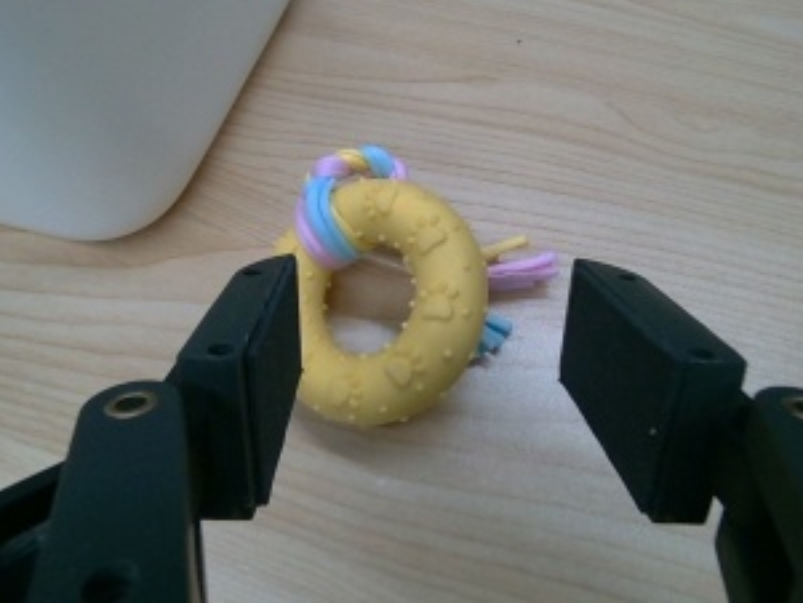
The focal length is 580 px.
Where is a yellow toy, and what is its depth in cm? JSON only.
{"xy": [364, 214], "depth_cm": 15.9}
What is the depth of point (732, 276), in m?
0.187
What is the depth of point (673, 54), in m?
0.229
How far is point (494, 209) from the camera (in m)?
0.201
